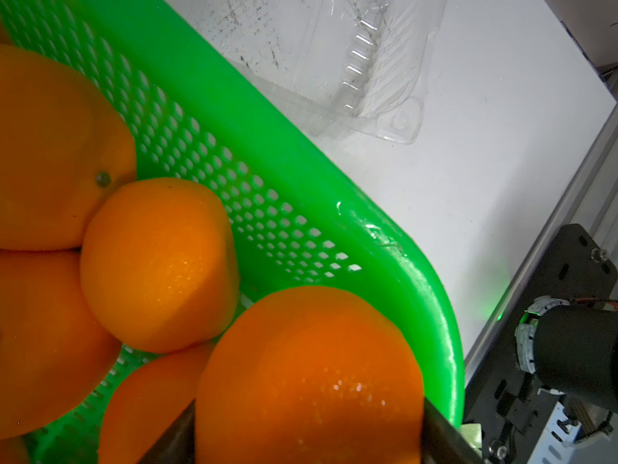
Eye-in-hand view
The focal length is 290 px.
To be level with the green tray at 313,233, the gripper must still advance 1.7 inches.
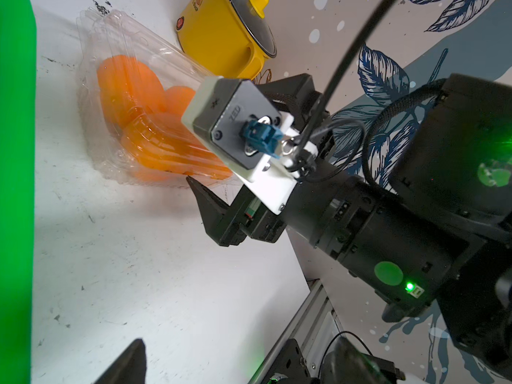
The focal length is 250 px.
To be level with the orange at 128,83, the gripper must still advance 8.1 inches.
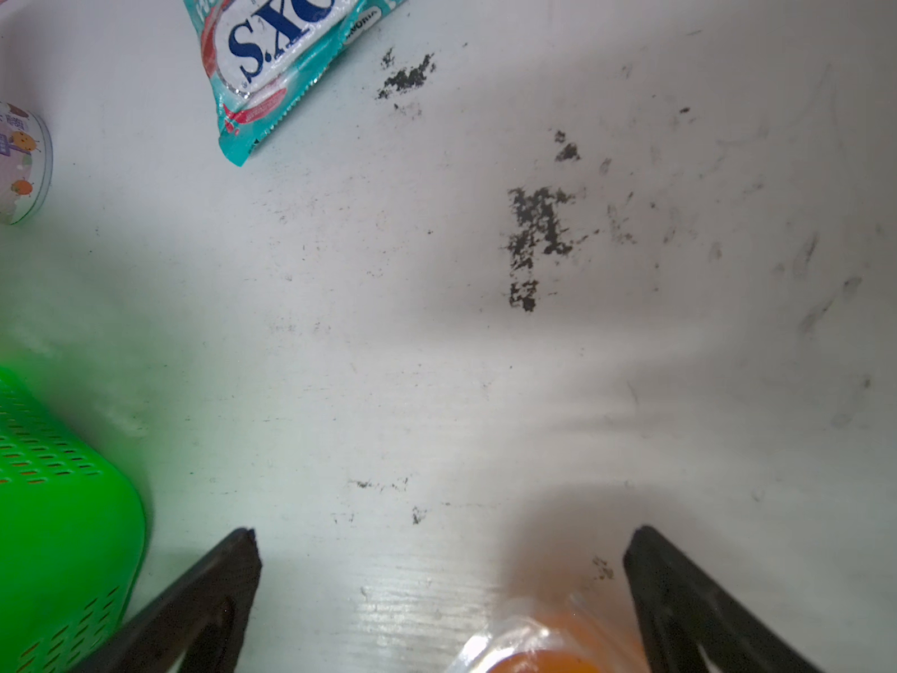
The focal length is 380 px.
To be level with the green tray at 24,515, the gripper must still advance 2.0 inches.
